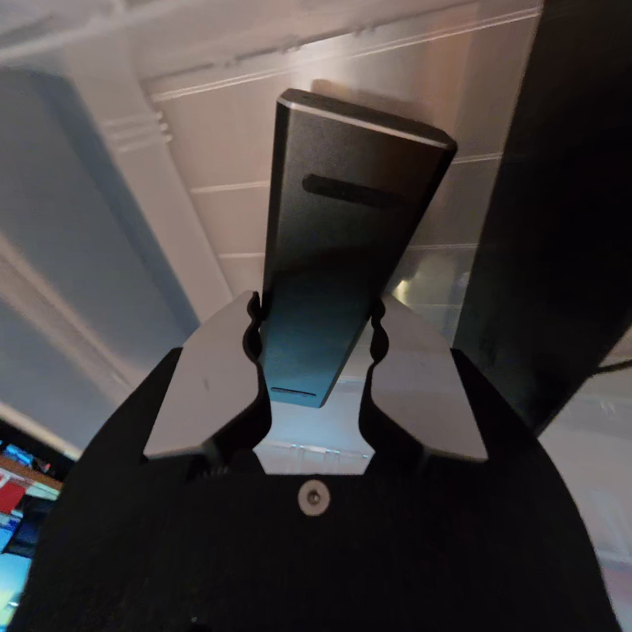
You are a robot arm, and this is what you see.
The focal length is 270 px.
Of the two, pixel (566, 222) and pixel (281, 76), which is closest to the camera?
pixel (566, 222)
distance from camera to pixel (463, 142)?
0.095 metres
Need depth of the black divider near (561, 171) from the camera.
0.063 metres
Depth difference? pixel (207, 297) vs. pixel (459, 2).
0.097 metres
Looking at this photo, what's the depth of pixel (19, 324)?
0.083 metres
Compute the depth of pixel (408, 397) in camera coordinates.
0.073 metres
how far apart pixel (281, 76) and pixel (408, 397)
0.114 metres
